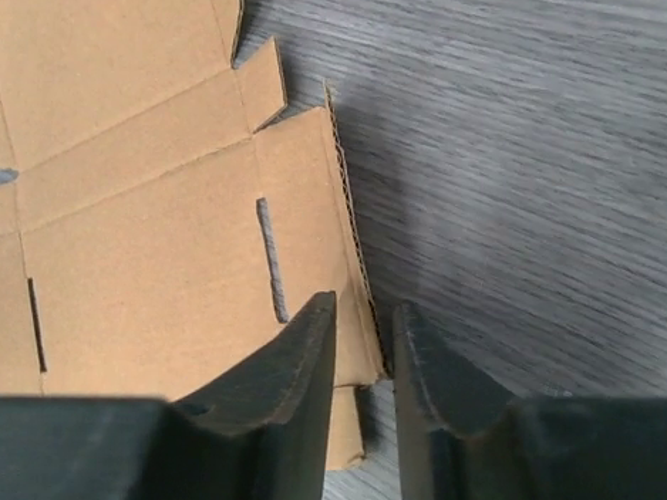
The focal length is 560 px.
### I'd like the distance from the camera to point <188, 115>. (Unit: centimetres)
19cm

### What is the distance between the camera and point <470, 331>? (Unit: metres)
0.14m

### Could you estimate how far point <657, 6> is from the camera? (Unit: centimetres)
12cm

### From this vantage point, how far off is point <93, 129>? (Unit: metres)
0.22m

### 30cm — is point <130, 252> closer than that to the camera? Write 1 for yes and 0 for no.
1

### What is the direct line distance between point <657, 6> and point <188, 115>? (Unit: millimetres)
142mm

